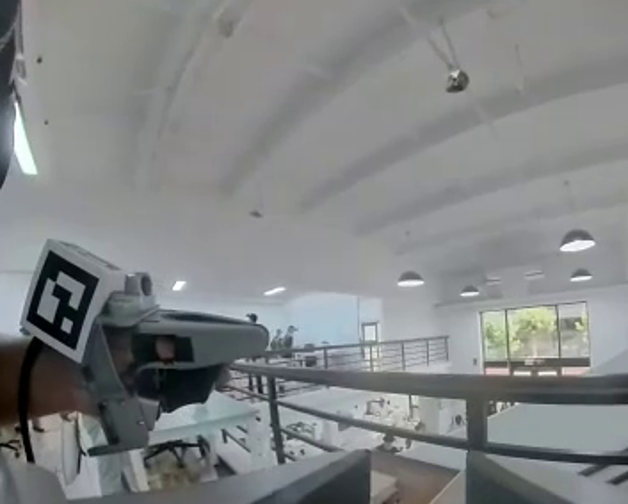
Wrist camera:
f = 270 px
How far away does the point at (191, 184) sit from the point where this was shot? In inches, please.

190.7 inches

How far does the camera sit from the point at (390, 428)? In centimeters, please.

92.3 centimeters

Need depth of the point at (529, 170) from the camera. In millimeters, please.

3554 millimeters

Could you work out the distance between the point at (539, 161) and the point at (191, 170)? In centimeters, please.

547.1 centimeters

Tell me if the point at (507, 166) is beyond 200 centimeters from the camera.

Yes

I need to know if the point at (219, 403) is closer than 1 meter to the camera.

No

